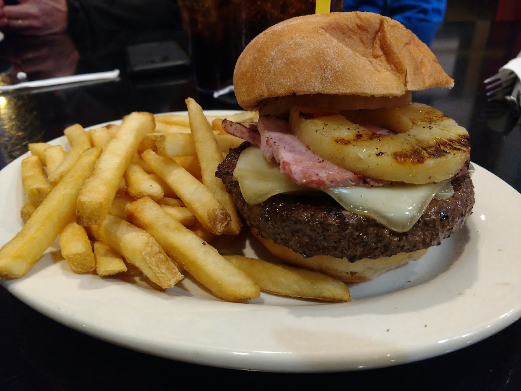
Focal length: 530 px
Q1. Can I get the width of the burger (m)? Tell me briefly.
A1. Approximately 0.129 m.

Q2. How far away from the viewer does the slice of ham at (301, 155) sit (m)? Tell me briefly.
A2. Estimated at 0.258 m.

Q3. Checking: how far is the grilled pineapple ring at (386, 153) from my camera right now (m)? Tell me briefly.
A3. That's 0.246 m.

